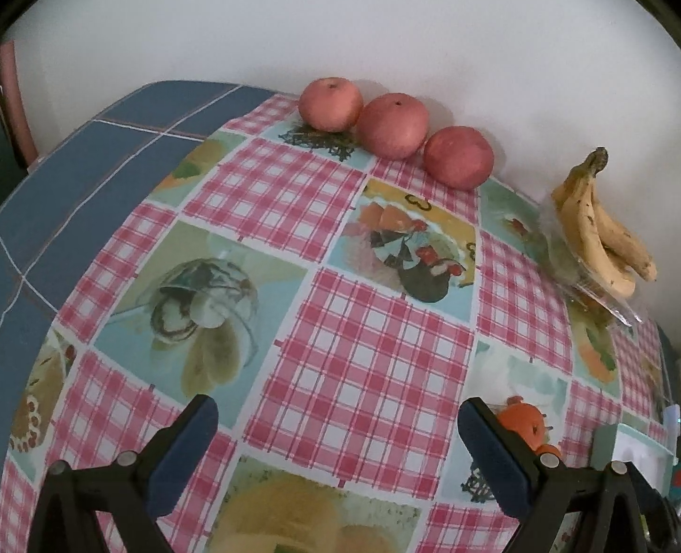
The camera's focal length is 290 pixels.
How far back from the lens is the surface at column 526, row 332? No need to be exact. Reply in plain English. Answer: Around 203 mm.
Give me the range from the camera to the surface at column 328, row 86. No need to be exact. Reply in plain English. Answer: Roughly 264 mm.
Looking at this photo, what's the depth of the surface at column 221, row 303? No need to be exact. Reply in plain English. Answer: That's 171 mm.
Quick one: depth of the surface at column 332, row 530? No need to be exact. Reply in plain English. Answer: 111 mm, roughly.
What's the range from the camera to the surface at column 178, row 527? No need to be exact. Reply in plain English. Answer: The camera is 92 mm from the surface at column 178, row 527.
